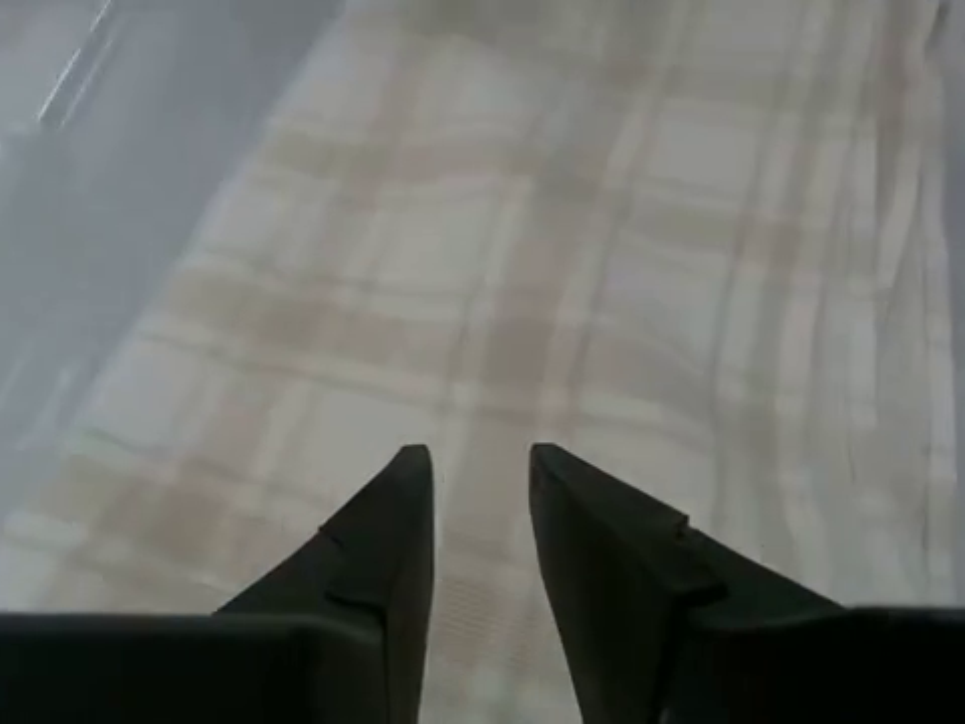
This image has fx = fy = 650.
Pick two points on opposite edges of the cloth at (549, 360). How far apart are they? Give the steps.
Physical size ≈ 27.7 cm
Edges: (115, 360), (949, 360)
Size in pixels = 949 − 115 = 834 px
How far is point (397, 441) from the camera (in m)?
0.207
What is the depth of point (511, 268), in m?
0.236
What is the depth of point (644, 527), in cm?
7.4
